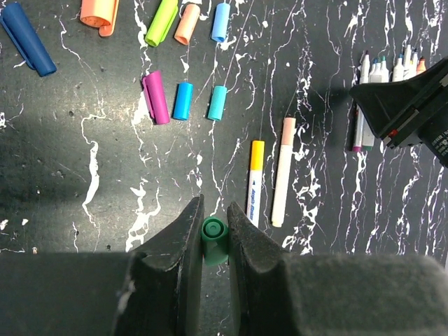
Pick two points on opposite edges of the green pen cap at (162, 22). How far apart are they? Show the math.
Real size ≈ 1.4 cm
Opposite edges: (154, 18), (170, 26)
Apparent size = sqrt((170 - 154)^2 + (26 - 18)^2) = 18 px
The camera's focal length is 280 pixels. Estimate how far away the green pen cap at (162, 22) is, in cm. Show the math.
Depth = focal length * real size / apparent size = 280 * 1.4 / 18 = 21.8 cm
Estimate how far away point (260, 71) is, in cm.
28.0
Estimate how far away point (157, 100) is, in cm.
21.9
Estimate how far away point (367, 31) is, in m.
0.36
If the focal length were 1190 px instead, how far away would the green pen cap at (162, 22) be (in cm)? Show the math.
Depth = focal length * real size / apparent size = 1190 * 1.4 / 18 = 92.6 cm
